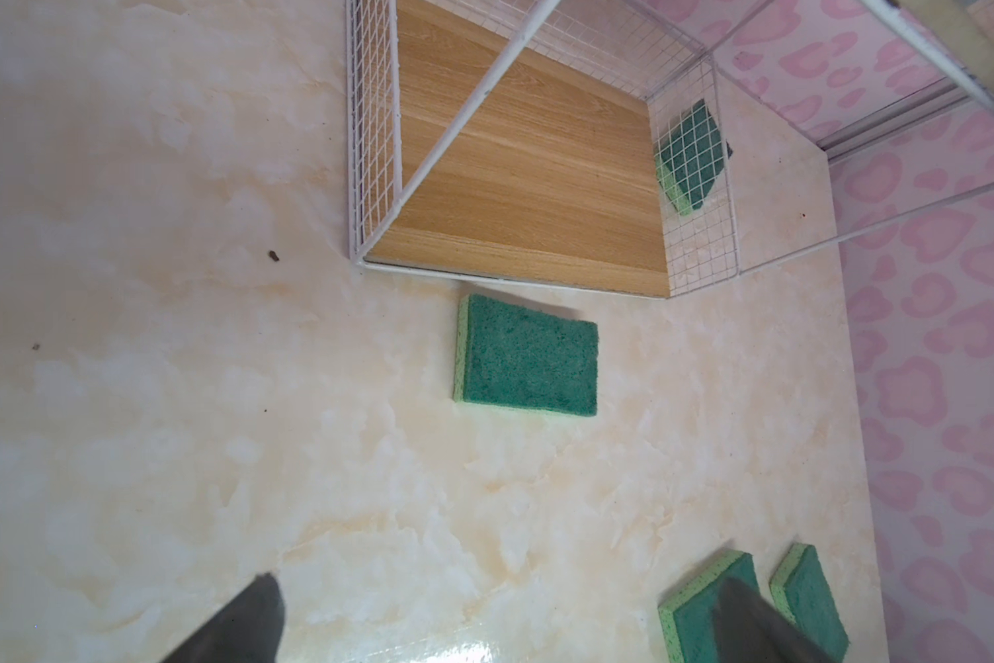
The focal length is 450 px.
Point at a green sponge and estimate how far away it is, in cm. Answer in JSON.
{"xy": [526, 353], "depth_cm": 31.5}
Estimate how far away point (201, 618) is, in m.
0.215
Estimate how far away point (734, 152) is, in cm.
55.4
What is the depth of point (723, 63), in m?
0.593
